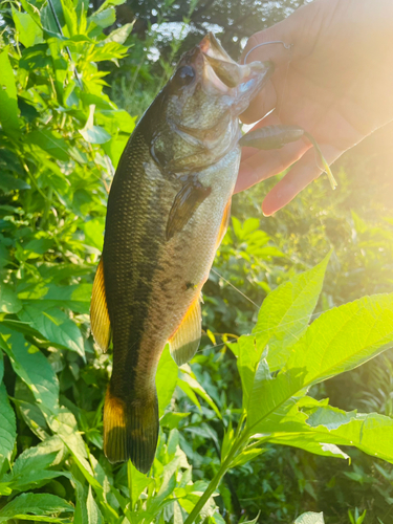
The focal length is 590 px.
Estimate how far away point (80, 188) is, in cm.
60.5
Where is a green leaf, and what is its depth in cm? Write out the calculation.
Position in the image: (288, 313)
Endpoints: (258, 358), (329, 253)
Apparent size = √((329 - 258)² + (358 - 253)²) = 127 px
Actual size ≈ 9.0 cm
Distance from the camera = focal length × actual size / apparent size = 590 × 9.0 / 127 = 41.8 cm
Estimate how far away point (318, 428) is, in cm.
38.6
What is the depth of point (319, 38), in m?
0.575
